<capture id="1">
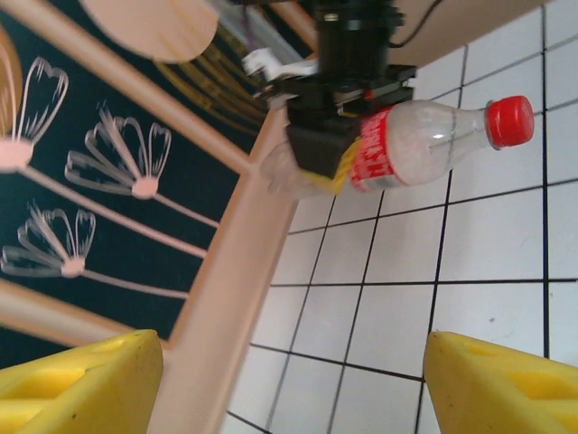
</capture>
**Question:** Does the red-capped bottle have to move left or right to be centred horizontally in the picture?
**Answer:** Left

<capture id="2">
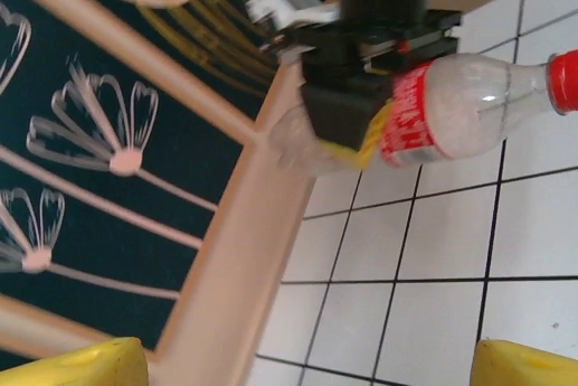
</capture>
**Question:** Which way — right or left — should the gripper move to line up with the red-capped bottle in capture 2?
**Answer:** Right

